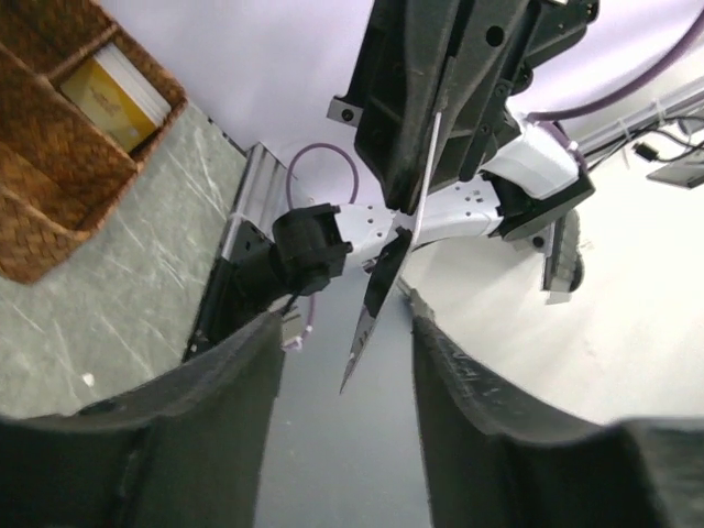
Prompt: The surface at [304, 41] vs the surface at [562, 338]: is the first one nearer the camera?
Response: yes

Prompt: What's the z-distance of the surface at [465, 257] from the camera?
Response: 1016 mm

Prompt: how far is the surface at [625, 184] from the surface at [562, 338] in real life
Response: 379 mm

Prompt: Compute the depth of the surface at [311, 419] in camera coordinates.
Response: 599 mm

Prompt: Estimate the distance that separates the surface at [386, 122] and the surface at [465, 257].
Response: 836 mm

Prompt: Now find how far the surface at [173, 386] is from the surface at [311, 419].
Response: 541 mm

